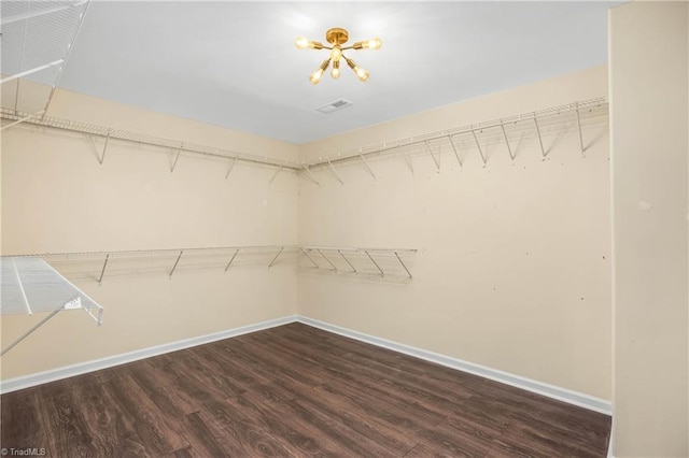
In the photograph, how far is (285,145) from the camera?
4.55m

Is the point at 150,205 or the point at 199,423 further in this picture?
the point at 150,205

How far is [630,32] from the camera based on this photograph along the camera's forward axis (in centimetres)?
168

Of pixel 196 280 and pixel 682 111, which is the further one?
pixel 196 280

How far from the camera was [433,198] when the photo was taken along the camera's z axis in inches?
127

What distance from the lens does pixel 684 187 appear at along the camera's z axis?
154cm

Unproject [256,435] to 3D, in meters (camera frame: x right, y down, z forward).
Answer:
(-0.54, 1.27, 2.04)

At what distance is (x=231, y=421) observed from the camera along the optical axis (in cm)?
218

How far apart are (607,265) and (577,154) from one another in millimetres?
818

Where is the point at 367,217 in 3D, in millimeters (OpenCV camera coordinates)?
(266, -130, 3822)

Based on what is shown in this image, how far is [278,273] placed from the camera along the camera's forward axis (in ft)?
14.5

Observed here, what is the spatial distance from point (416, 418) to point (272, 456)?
949 millimetres

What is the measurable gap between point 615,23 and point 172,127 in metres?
3.66

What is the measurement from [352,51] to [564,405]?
288cm

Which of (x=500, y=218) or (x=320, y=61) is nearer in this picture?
(x=320, y=61)

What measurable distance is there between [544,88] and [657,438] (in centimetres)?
234

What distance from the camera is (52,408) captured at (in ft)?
7.63

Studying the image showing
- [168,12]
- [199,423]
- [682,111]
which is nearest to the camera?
[682,111]

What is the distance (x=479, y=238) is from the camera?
2.92m

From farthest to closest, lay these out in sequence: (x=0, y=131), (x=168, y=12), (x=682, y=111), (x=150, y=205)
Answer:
1. (x=150, y=205)
2. (x=0, y=131)
3. (x=168, y=12)
4. (x=682, y=111)

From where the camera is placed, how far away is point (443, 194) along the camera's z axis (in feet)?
10.4

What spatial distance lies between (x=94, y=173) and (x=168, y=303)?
141 centimetres

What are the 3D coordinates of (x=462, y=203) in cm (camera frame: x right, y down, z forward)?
(108, -23, 304)
